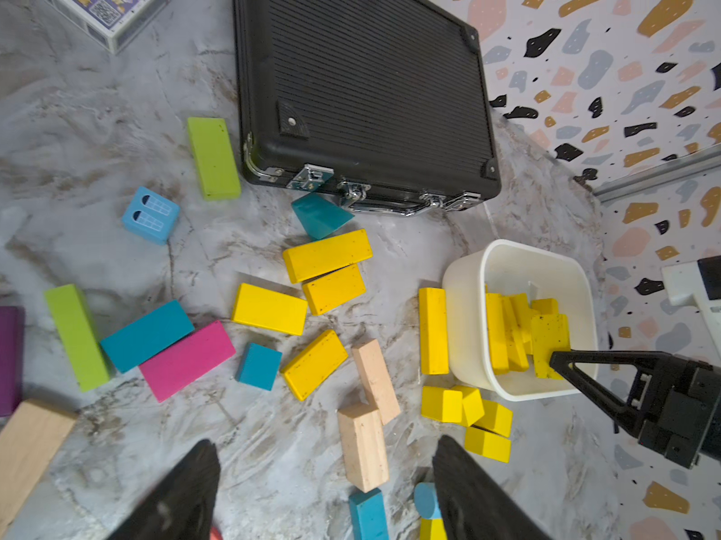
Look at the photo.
> If the small yellow wooden cube at (441, 400) were moved slightly rightward in the frame, would it get farther from the yellow building block at (312, 259) in the image?
yes
> Would it be wrong to deny that the small yellow wooden cube at (441, 400) is to the left of the yellow building block at (312, 259), from the camera's perspective?
no
